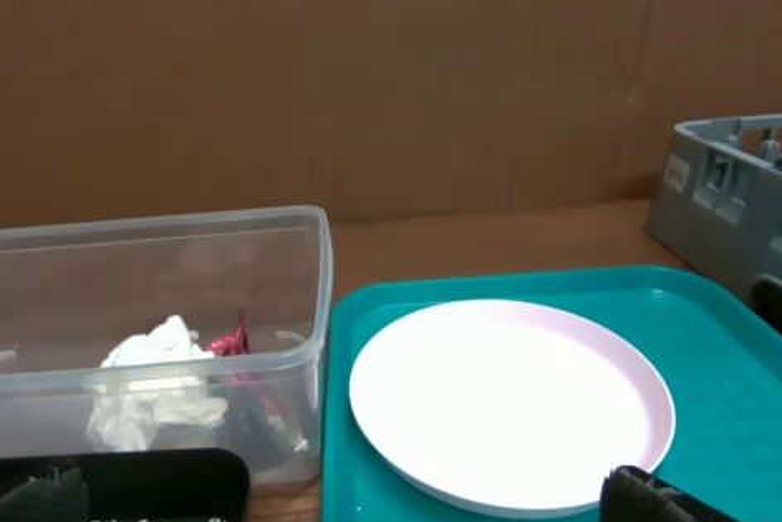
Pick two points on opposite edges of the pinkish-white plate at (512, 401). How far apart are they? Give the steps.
True span ~ 18.0 cm
Edges: (353, 409), (673, 409)
Span in the image = 673 - 353 = 320 px
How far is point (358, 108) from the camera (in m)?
0.561
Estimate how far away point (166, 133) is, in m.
0.581
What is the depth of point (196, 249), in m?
0.407
